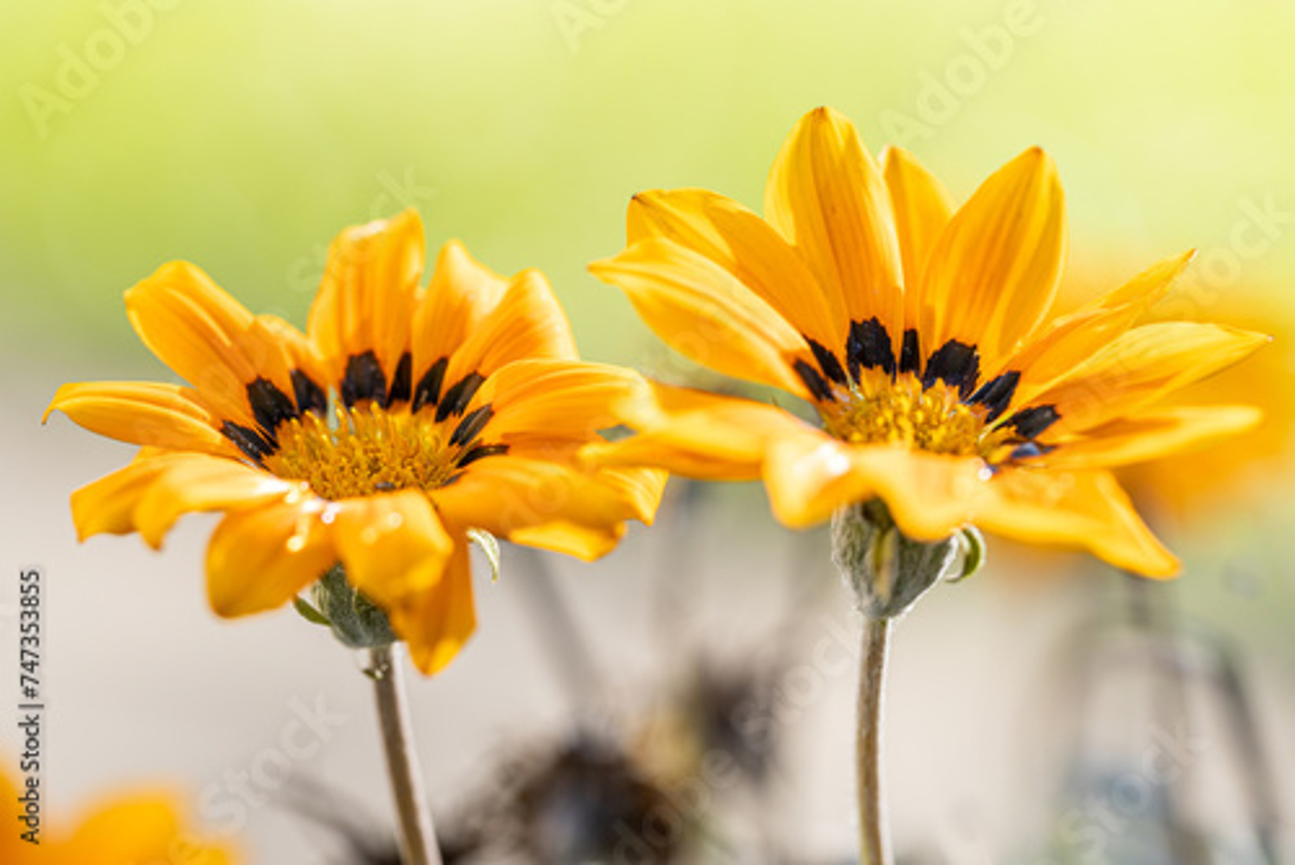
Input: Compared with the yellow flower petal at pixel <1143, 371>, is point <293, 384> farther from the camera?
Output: Yep
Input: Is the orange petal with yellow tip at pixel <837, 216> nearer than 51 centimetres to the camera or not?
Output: Yep
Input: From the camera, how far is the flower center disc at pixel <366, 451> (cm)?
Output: About 23.5 centimetres
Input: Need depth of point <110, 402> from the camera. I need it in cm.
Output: About 21.7 centimetres
